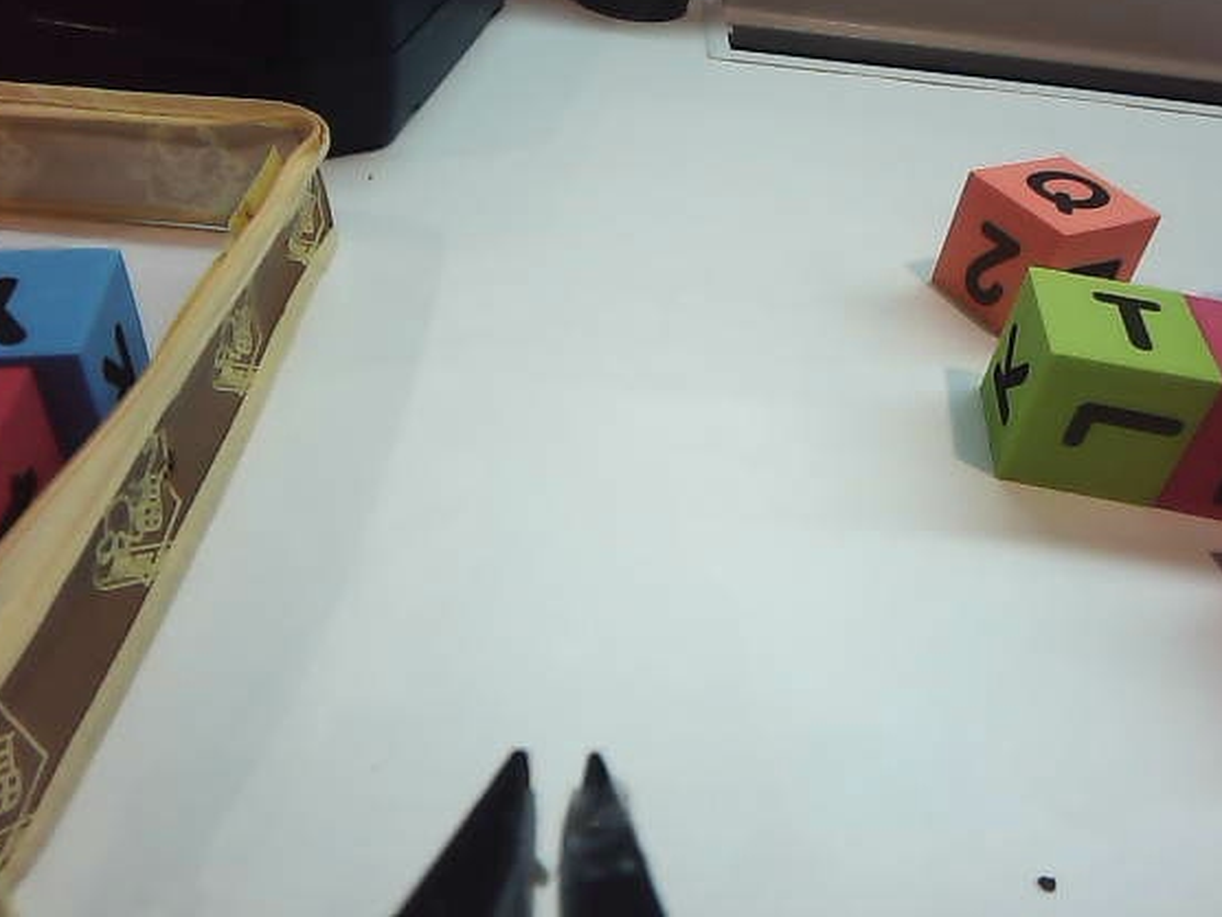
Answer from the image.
(1) Hauling the lime green block at (1100, 389) over to the blue block at (51, 312), which side of the lime green block at (1100, 389) is the trailing side, right or left?
Solution: right
(2) If someone blew on the lime green block at (1100, 389) from the side facing the middle of the photo, which way would it drift in the image, right or left?
Solution: right
